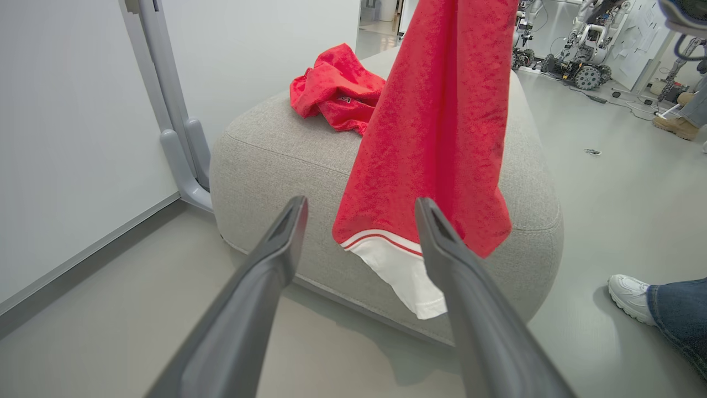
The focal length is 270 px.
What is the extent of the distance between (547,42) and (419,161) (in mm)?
3698

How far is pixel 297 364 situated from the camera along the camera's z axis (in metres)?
0.458

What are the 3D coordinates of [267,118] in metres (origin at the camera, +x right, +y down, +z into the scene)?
(-0.138, -0.116, 0.430)

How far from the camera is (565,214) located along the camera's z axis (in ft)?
2.831

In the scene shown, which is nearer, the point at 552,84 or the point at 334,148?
the point at 334,148

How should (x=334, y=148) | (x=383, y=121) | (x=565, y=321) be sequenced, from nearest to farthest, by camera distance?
(x=383, y=121) < (x=334, y=148) < (x=565, y=321)

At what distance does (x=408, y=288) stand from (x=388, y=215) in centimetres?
9.0

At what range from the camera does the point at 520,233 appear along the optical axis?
310mm

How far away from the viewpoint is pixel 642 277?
66.9cm

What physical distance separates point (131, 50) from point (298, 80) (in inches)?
12.67

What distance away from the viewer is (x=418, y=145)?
23.0 cm

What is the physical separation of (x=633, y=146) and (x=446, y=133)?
1.894 m

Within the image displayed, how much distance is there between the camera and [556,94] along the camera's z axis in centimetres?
210.1

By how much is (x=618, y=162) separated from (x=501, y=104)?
1.554 m

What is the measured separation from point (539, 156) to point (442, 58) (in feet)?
1.063

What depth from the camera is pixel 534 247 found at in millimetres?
309

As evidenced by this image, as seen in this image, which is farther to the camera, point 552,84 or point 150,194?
point 552,84

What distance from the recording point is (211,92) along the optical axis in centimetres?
66.9

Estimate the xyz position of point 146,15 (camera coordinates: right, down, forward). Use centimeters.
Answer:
(-39.1, -32.9, 48.2)

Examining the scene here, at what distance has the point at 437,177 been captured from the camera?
24.3 cm

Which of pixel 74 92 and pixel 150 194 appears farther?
pixel 150 194

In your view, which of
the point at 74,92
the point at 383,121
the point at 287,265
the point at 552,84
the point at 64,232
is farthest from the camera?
the point at 552,84

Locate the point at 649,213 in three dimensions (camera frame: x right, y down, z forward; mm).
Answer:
(1068, 85, 913)
